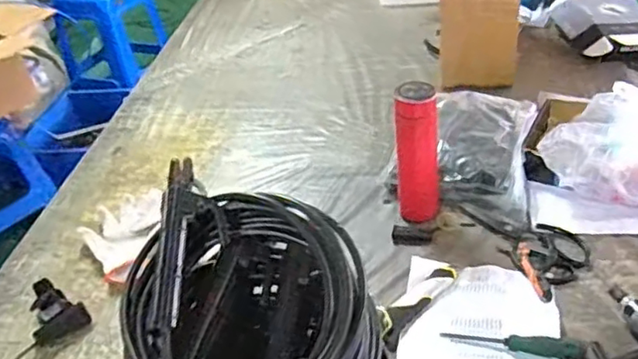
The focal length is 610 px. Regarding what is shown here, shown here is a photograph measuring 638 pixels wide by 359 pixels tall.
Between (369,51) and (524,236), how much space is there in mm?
731

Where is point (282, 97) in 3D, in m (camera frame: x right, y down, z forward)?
(-0.078, -0.185, 1.375)

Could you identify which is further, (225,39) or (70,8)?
(70,8)

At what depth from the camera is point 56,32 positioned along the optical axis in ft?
8.751

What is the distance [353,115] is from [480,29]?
0.316 metres

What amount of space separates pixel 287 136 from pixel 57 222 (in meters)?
0.436

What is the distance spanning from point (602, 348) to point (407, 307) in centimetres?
26.0

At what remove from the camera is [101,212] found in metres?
1.101

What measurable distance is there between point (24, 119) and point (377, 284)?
2037mm

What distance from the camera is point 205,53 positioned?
158.9cm

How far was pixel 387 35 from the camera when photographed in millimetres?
1539

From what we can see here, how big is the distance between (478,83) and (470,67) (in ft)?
0.130

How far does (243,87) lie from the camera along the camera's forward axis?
4.702 feet

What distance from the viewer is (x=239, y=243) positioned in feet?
2.266

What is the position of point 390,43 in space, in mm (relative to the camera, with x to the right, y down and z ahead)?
(180, -340, 1501)

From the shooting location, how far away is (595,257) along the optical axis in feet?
2.839

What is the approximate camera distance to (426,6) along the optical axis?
5.320 feet

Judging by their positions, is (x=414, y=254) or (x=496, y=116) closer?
(x=414, y=254)

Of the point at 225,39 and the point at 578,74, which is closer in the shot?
the point at 578,74

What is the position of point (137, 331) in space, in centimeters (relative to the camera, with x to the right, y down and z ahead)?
(-16.7, 14.1, 61.0)

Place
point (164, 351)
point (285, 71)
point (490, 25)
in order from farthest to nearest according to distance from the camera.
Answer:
point (285, 71) > point (490, 25) > point (164, 351)

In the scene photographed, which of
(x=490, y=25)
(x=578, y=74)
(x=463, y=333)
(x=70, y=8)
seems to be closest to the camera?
(x=463, y=333)

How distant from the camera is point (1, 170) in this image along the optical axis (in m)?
2.525
